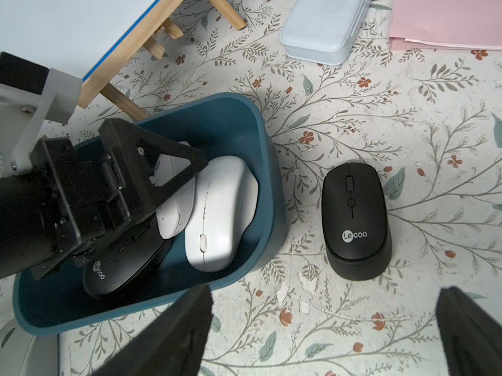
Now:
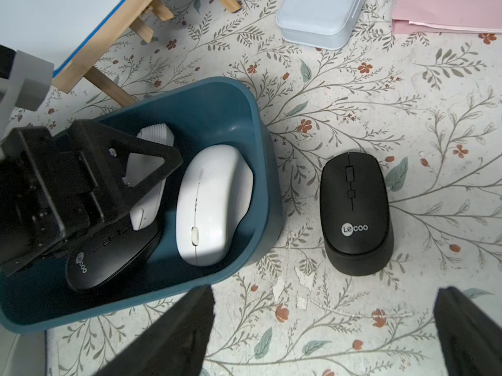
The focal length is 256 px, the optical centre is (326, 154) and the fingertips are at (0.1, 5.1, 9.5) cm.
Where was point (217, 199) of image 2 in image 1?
[224, 207]
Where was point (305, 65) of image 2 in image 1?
[307, 79]
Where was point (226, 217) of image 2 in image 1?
[233, 225]
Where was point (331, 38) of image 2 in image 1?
[331, 54]
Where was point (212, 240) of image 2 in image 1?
[219, 247]
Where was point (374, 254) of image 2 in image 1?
[373, 259]
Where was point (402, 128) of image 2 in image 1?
[400, 140]
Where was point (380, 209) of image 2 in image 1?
[378, 217]
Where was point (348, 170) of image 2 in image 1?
[348, 179]
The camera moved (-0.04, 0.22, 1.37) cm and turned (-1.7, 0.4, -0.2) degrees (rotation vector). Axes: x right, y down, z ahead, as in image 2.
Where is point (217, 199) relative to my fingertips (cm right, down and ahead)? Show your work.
In image 1: (224, 207)
Lens distortion: small
Without the rotation = (224, 207) rotated by (1.7, -0.4, 0.2) degrees = (222, 199)
Shift in x = 222 - 217 = 5 px, too small to triangulate
Estimated depth ≈ 23.3 cm
Right of the camera ≈ -9.9 cm
Down from the camera ≈ 3.8 cm
Offset = (right, down, depth) - fingertips = (-9.9, 3.8, 23.3) - (0.1, 5.1, 9.5) = (-10.0, -1.3, 13.8) cm
Between the fingers? no
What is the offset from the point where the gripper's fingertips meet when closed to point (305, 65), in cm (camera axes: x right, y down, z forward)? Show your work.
In image 1: (307, 79)
Lens distortion: small
Without the rotation = (307, 79) rotated by (1.7, -0.4, 0.2) degrees = (305, 71)
Shift in y = 71 - 65 = 6 px, too small to triangulate
Estimated depth ≈ 30.7 cm
Right of the camera ≈ -2.5 cm
Down from the camera ≈ -10.0 cm
Offset = (right, down, depth) - fingertips = (-2.5, -10.0, 30.7) - (0.1, 5.1, 9.5) = (-2.6, -15.1, 21.2) cm
Between the fingers? no
